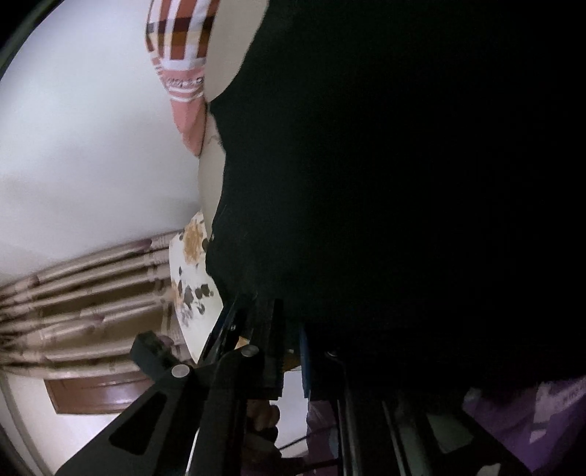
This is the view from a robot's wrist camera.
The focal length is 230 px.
Compare the spot at (141, 143) with the spot at (251, 299): which one is closer to the camera?
Options: the spot at (251, 299) | the spot at (141, 143)
Answer: the spot at (251, 299)
If I drew a straight line from the spot at (141, 143) to the spot at (174, 200), how long would it be?
Options: 40.1 centimeters | 56.7 centimeters
Answer: 40.1 centimeters
From where this photo was taken, how far away is the spot at (188, 99)?
Options: 79.8 centimeters | 52.2 centimeters | 34.1 centimeters
Answer: 34.1 centimeters
distance from camera to the spot at (189, 177)?
Options: 174.2 centimeters | 86.7 centimeters
Answer: 86.7 centimeters
Do you think the spot at (174, 200) or the spot at (174, 164) is closer to the camera?
Options: the spot at (174, 200) | the spot at (174, 164)
Answer: the spot at (174, 164)
Depth of the spot at (170, 185) from the viewer?
Options: 85.5 centimeters | 163.2 centimeters
Answer: 85.5 centimeters
Report the point-to-point distance between the spot at (174, 164) and the spot at (188, 99).
Options: 26.9 centimeters | 48.9 centimeters | 8.1 centimeters | 14.8 centimeters
Answer: 48.9 centimeters
